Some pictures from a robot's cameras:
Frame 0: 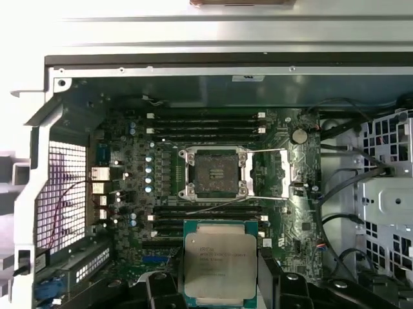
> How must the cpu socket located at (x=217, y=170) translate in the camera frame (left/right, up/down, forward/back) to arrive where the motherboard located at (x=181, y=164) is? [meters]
0.05 m left, 0.01 m up, 0.00 m forward.
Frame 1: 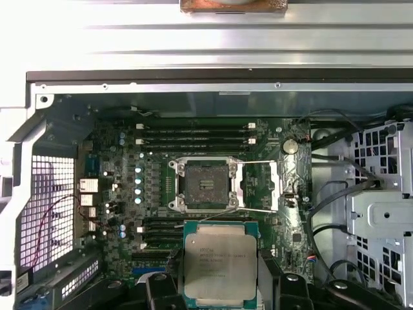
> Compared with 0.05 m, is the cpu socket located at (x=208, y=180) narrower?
No.
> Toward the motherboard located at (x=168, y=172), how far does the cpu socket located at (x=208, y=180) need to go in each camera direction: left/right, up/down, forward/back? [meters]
0.05 m left, 0.01 m up, 0.00 m forward.
